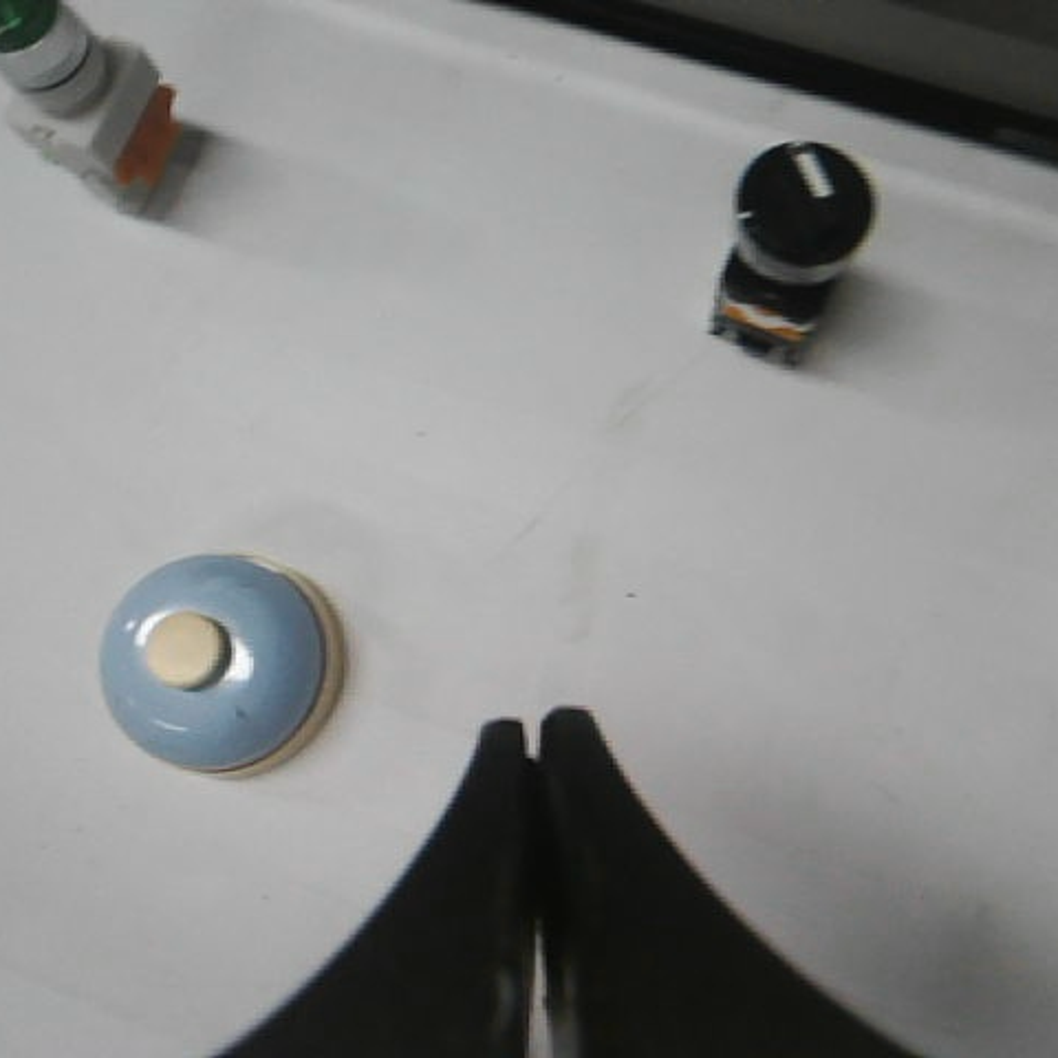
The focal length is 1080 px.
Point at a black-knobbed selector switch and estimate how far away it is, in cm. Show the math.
Pixel: (803, 197)
Edge pixels: (737, 223), (841, 275)
Span in pixels = sqrt((841 - 737)^2 + (275 - 223)^2) = 116 px
Actual span: about 3.0 cm
Depth = focal length * actual span / span in pixels = 1080 * 3.0 / 116 = 27.9 cm
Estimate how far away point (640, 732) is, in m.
0.31
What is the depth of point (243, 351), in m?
0.34
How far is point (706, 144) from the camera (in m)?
0.35
